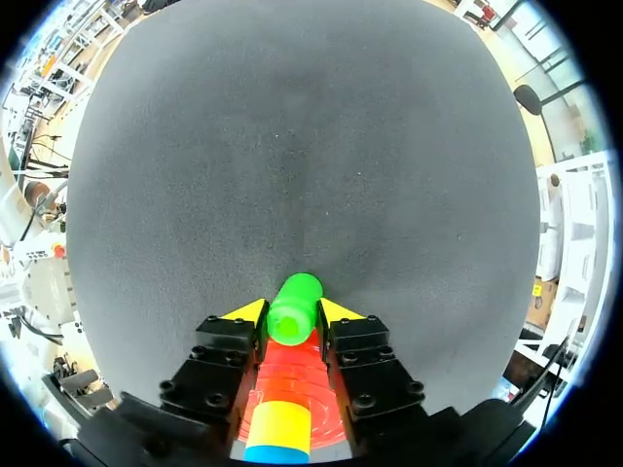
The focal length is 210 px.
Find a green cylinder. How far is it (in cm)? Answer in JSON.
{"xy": [291, 306], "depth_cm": 8.9}
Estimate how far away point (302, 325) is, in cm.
8.6
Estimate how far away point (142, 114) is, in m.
0.14
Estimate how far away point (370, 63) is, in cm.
13.1
